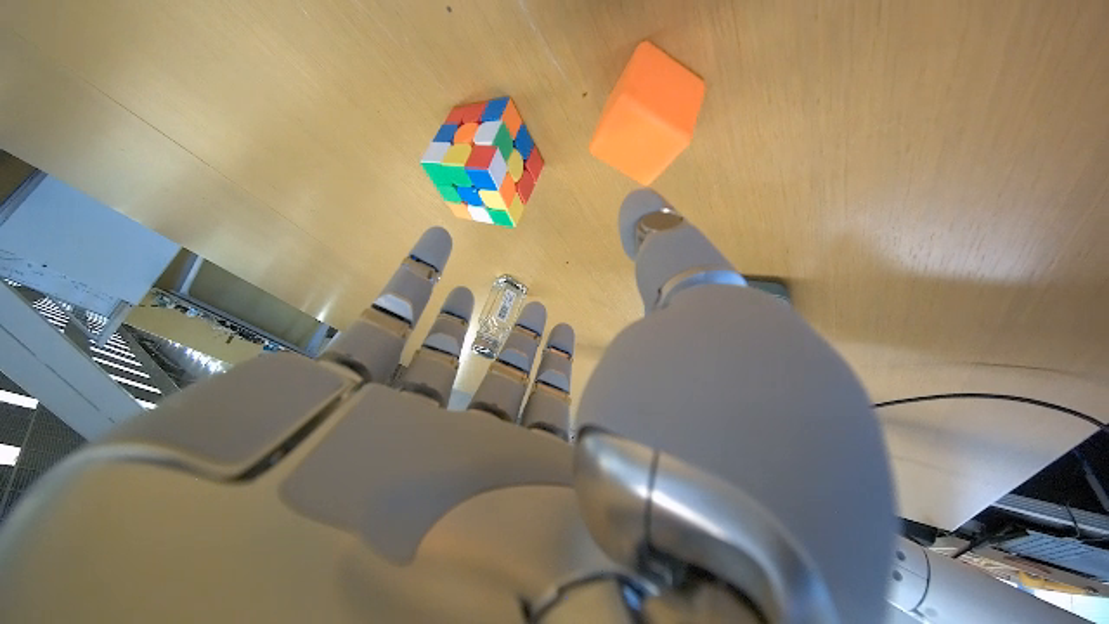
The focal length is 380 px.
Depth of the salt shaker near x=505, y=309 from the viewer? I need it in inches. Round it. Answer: roughly 20 inches
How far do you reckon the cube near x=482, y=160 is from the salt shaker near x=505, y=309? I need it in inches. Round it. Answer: roughly 10 inches
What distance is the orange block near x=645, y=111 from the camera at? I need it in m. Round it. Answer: roughly 0.19 metres
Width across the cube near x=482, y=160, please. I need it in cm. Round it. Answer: roughly 8 centimetres
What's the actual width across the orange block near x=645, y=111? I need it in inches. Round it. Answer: roughly 2 inches
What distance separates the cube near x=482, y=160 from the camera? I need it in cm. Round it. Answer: roughly 25 centimetres
